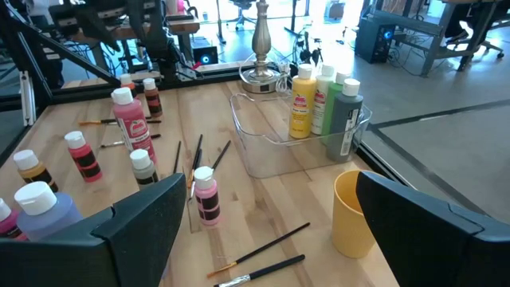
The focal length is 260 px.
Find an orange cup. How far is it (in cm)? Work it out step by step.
Location: (353, 238)
Edges: (340, 175), (357, 258)
Apparent size = √((357 − 340)² + (258 − 175)²) = 85 px
True size ≈ 11.8 cm
Depth = focal length × true size / apparent size = 260 × 11.8 / 85 = 36.1 cm
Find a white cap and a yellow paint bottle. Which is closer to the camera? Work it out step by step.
White cap: pixel (34, 196), depth ≈ 24.7 cm
Yellow paint bottle: pixel (304, 83), depth ≈ 51.7 cm
Compare the depths: 24.7 < 51.7
Closer to the camera: white cap
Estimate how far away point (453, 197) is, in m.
1.535
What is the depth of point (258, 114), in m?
0.699
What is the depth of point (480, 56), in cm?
356.8
